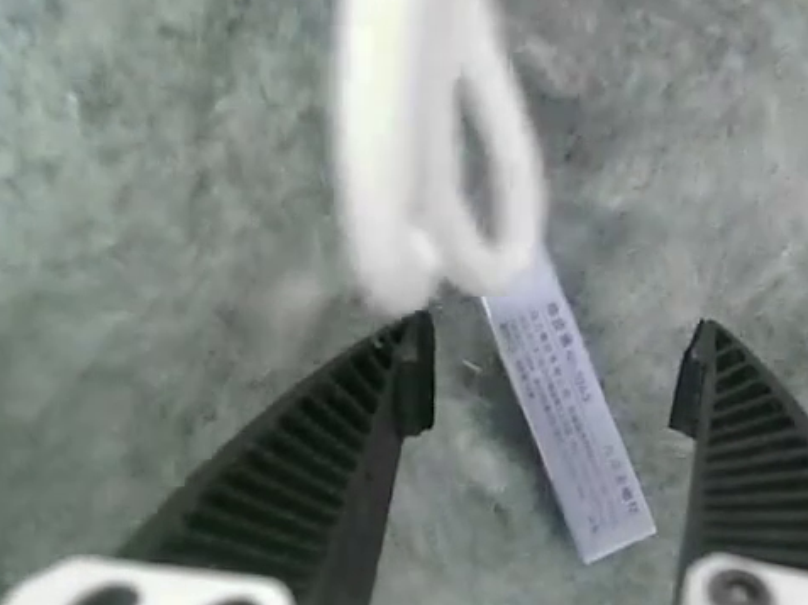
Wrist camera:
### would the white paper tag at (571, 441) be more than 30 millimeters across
No.

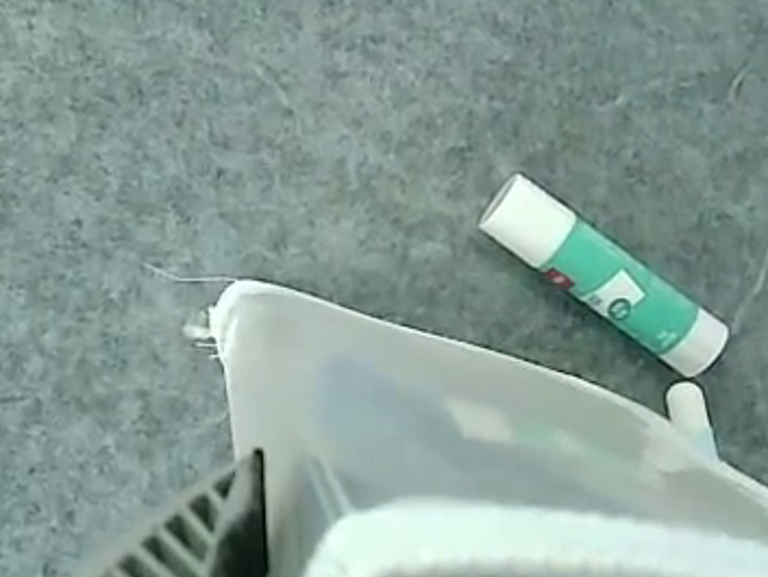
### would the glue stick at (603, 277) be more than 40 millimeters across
No.

